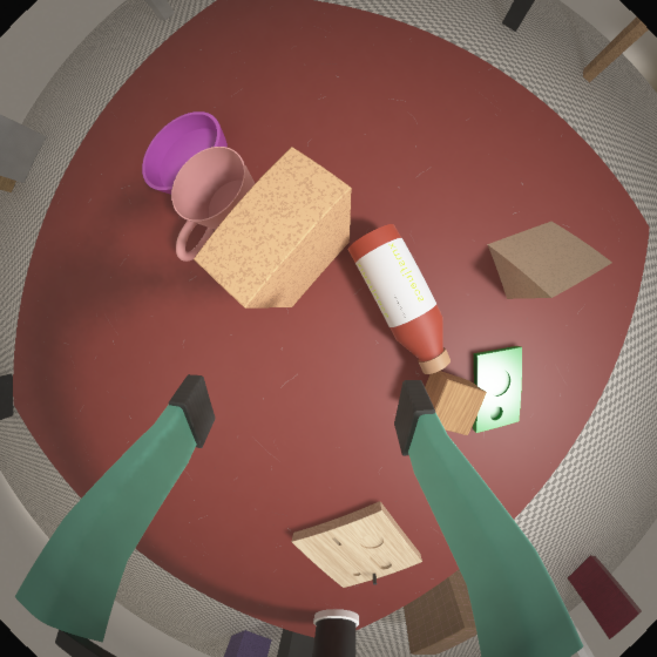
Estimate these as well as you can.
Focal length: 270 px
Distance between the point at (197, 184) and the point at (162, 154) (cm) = 12
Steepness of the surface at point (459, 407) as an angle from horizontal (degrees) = 0
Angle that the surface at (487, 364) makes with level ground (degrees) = 0
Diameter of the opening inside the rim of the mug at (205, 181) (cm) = 8
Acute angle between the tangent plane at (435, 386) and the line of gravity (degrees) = 0
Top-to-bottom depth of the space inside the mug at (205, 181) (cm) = 7
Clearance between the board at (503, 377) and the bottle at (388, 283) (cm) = 4
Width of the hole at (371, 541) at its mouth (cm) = 3
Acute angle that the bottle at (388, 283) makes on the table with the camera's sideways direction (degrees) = 62
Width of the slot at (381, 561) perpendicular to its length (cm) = 2
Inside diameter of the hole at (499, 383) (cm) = 3
